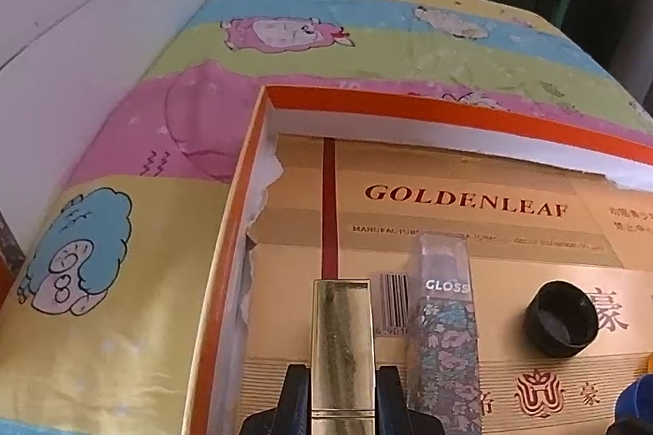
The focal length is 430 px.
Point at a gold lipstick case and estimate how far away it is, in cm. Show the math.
Position in the image: (342, 368)
Edges: (311, 376), (375, 376)
Size in pixels = 375 - 311 = 64 px
Real size: about 1.8 cm
Distance from the camera = focal length * real size / size in pixels = 430 * 1.8 / 64 = 12.1 cm
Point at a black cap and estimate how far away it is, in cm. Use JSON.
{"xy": [561, 319], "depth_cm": 16.0}
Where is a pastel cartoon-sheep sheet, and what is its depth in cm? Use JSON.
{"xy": [110, 319], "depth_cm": 14.7}
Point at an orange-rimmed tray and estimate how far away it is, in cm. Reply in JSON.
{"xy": [242, 179], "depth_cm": 16.4}
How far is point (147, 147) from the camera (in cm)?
21.8
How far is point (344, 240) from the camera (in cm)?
18.1
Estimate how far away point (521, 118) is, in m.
0.22
